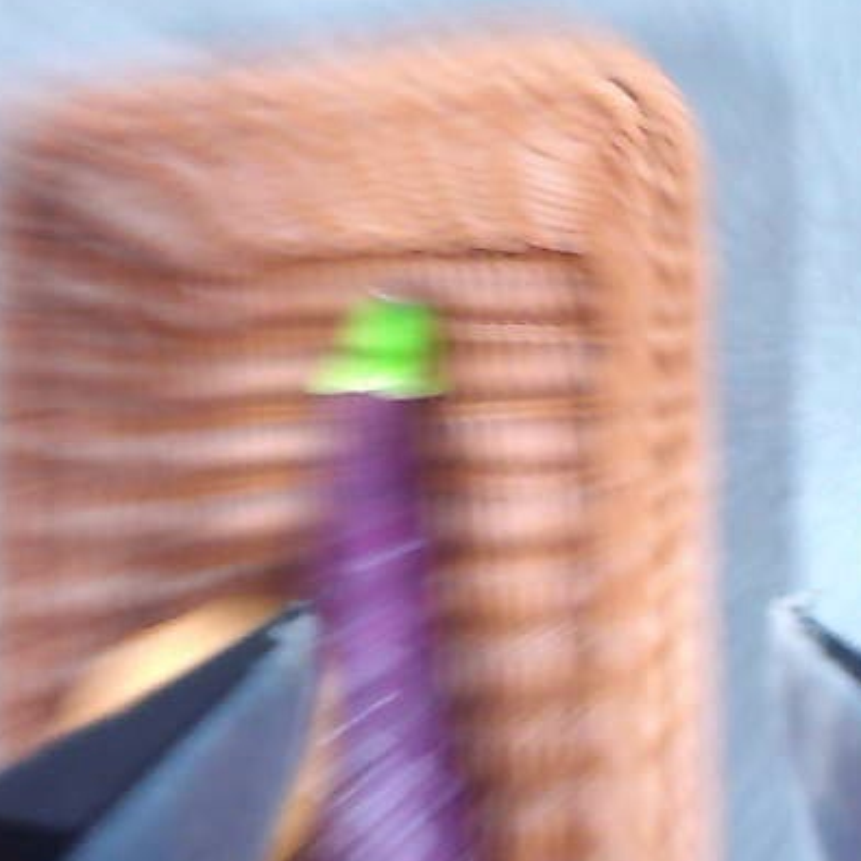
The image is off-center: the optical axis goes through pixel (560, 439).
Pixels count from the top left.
Using the camera axes x right, y down, z forward, what are the x, y, z coordinates of the glossy purple vegetable in centimetres?
-1.0, 2.6, 6.1
